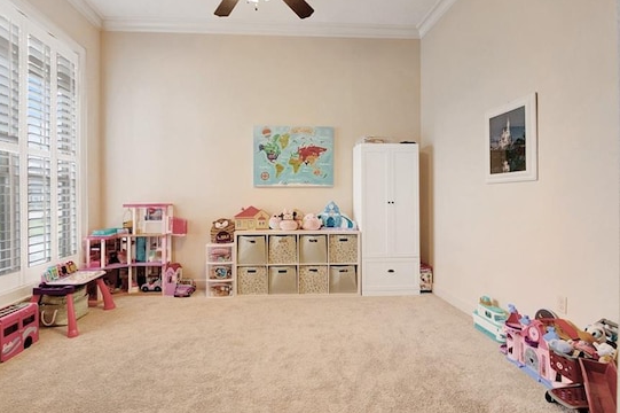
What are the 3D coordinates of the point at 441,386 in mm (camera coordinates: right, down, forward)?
(704, 970, 1806)

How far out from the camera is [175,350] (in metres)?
2.15

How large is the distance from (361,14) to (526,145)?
2304 mm

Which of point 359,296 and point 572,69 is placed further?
point 359,296

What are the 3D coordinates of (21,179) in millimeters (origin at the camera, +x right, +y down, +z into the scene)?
(-2266, -210, 2412)

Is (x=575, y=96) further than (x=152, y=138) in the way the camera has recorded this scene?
No

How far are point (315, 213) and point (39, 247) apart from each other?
2691 millimetres

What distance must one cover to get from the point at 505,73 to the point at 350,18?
6.21 feet

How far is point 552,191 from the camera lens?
85.7 inches

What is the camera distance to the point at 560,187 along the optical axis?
2120 millimetres

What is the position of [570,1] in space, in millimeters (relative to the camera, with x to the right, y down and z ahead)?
(1527, -1207, 2066)

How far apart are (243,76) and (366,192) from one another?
1.96 m

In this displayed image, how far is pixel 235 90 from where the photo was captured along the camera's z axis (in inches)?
149

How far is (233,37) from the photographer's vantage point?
12.4 feet

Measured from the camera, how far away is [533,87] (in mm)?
2332

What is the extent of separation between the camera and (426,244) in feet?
12.7

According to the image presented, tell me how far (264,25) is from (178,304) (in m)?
3.19

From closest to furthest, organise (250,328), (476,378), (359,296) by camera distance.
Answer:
(476,378) → (250,328) → (359,296)

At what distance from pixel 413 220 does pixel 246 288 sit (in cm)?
193

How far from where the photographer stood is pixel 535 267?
7.60ft

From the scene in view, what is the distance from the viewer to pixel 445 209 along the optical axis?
3.44 meters

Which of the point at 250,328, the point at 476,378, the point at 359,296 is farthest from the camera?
the point at 359,296

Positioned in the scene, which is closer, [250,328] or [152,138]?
[250,328]
